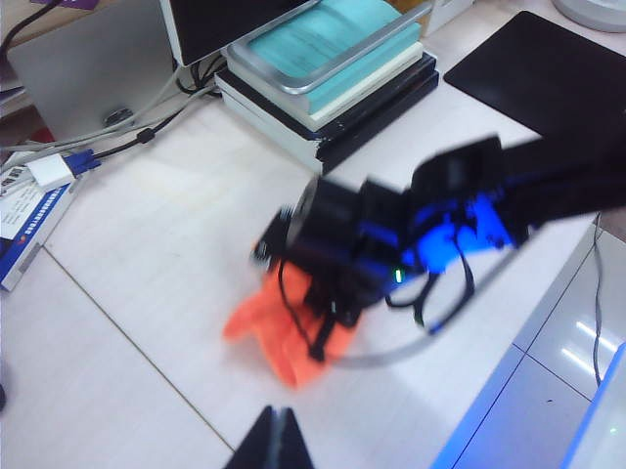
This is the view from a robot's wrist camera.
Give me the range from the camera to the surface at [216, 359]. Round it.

Roughly 48 centimetres from the viewpoint.

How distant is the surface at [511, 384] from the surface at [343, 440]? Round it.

Close to 98 centimetres.

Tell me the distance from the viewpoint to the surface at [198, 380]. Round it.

The surface at [198, 380] sits about 47 centimetres away.

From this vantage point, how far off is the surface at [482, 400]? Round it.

Close to 123 centimetres.

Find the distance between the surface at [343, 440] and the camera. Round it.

That's 45 centimetres.

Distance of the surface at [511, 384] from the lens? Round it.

Looks like 126 centimetres.

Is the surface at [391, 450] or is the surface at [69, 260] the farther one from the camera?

The farther one is the surface at [69, 260].

